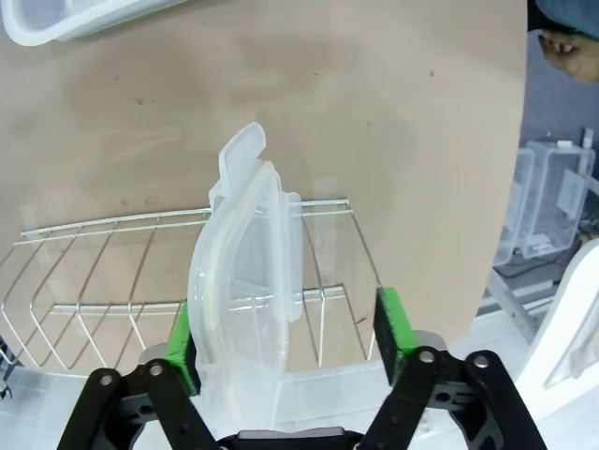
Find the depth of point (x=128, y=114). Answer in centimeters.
21.3 cm
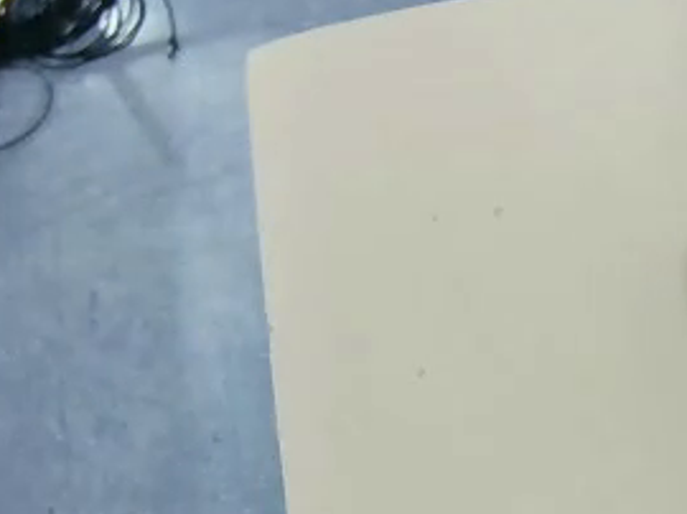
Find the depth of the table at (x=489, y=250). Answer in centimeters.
47.4 cm
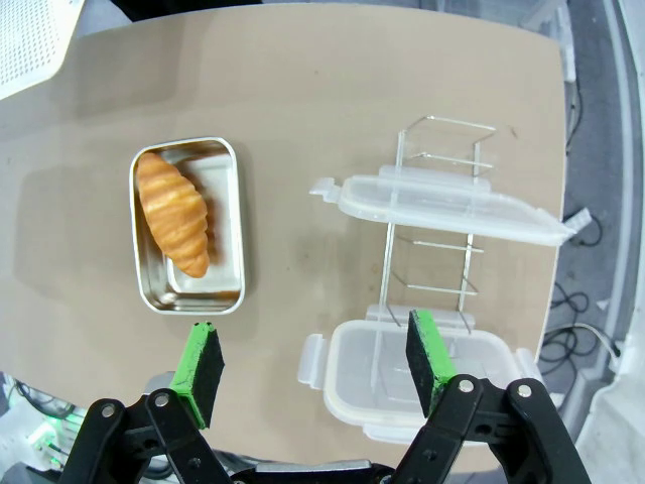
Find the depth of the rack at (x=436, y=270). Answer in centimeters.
40.3 cm
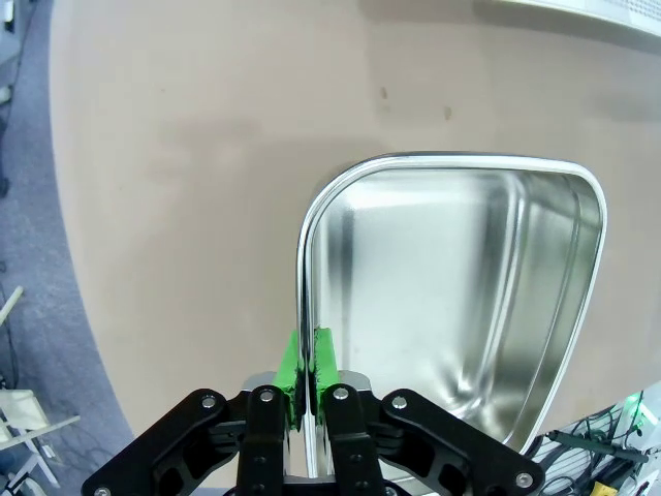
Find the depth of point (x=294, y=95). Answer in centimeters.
29.1 cm
